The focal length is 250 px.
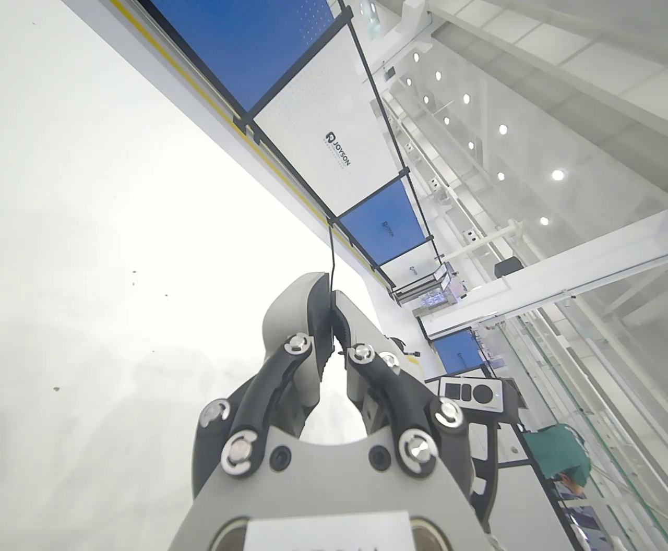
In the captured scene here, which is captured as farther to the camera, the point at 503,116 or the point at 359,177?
the point at 503,116

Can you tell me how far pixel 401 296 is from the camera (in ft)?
14.090

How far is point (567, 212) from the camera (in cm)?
359.4

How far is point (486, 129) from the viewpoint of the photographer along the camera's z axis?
4319 mm

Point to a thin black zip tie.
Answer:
(332, 252)

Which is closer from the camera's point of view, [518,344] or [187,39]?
[187,39]

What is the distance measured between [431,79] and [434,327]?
5188 mm

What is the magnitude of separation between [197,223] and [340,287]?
36.7 cm

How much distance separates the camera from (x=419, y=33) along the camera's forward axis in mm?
4219

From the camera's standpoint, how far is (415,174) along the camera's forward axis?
212.50 inches

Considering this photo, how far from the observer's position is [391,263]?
377.8 centimetres

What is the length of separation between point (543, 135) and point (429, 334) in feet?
11.715

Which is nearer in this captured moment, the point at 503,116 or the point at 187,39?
the point at 187,39

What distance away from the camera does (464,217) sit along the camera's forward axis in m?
5.085

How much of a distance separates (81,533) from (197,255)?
0.216m

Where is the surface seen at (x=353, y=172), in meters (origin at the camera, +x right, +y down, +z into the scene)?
(0.243, -1.123, 2.275)

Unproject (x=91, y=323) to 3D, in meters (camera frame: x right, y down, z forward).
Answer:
(-0.158, 0.022, 0.154)

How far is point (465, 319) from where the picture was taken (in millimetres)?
4245
